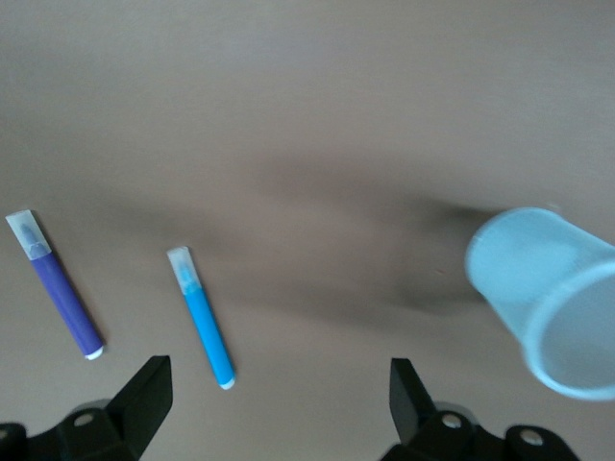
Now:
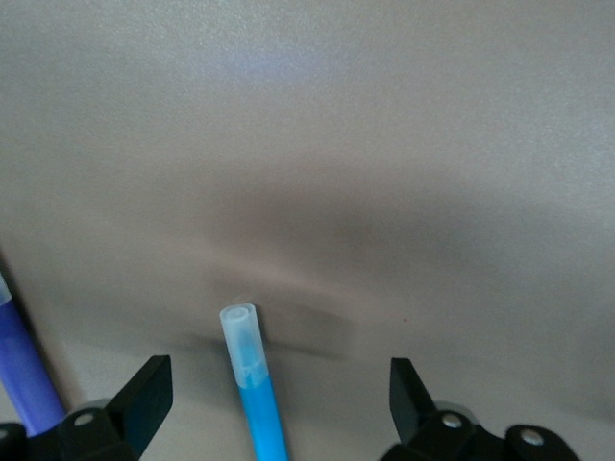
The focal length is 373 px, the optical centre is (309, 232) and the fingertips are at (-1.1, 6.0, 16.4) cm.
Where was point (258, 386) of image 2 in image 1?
[193, 292]
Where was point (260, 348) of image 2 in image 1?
[193, 271]
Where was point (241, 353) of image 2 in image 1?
[181, 274]
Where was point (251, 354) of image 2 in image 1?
[187, 275]
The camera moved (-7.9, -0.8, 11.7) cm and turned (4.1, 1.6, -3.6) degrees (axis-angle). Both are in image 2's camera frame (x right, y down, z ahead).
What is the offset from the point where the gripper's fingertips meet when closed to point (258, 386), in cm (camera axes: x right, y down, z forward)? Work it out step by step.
Same point in image 1: (193, 292)
Lens distortion: small
Corrected for the turn = (193, 292) rotated by (-4.1, -1.6, 3.6) degrees = (175, 312)
Disparity in x = 175 - 258 = -83 px
Pixels from centre = 175 - 309 = -134 px
Depth = (focal length * move right - pixels from centre * move ahead) / disparity = (373 * (-7.9) - (-134) * 11.7) / (-83) = (-2946.7 - (-1567.8)) / (-83) = -1378.9 / (-83) = 16.6 cm
Right of the camera = (x - centre x) * depth / focal length = (258 - 309) * 16.6 / 373 = -2.3 cm
Down from the camera = (y - centre y) * depth / focal length = (386 - 232) * 16.6 / 373 = 6.9 cm
From the fingertips = (right, down, depth) - fingertips = (-2.3, 6.9, 16.6) - (-1.1, 6.0, 16.4) = (-1.2, 0.9, 0.2) cm
Is that point where the fingertips would close? yes
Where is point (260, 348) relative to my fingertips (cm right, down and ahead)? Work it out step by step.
Same point in image 1: (193, 271)
Lens distortion: small
Corrected for the turn = (193, 271) rotated by (-4.1, -1.6, 3.6) degrees = (177, 291)
Disparity in x = 177 - 260 = -83 px
Pixels from centre = 177 - 309 = -132 px
Depth = (focal length * move right - pixels from centre * move ahead) / disparity = (373 * (-7.9) - (-132) * 11.7) / (-83) = (-2946.7 - (-1544.4)) / (-83) = -1402.3 / (-83) = 16.9 cm
Right of the camera = (x - centre x) * depth / focal length = (260 - 309) * 16.9 / 373 = -2.2 cm
Down from the camera = (y - centre y) * depth / focal length = (348 - 232) * 16.9 / 373 = 5.3 cm
From the fingertips = (right, down, depth) - fingertips = (-2.2, 5.3, 16.9) - (-1.1, 6.0, 16.4) = (-1.1, -0.7, 0.5) cm
Is that point where the fingertips would close? maybe
